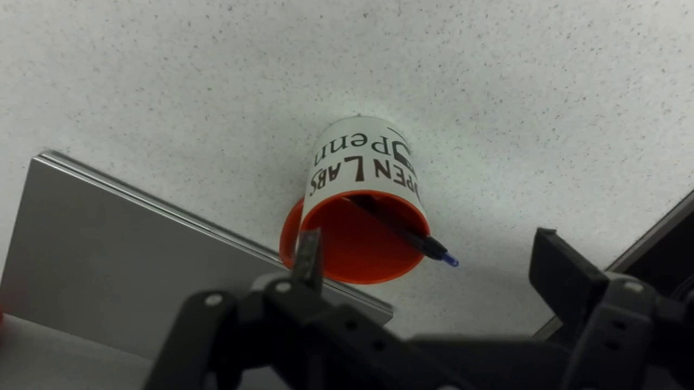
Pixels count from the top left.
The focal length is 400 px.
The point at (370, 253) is 7.9 cm above the table.
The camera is 28.3 cm above the table.
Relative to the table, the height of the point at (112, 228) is 1.8 cm.
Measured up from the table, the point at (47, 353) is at 2.0 cm.
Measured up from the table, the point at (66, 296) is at 2.0 cm.
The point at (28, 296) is 2.0 cm above the table.
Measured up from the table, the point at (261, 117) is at 0.0 cm.
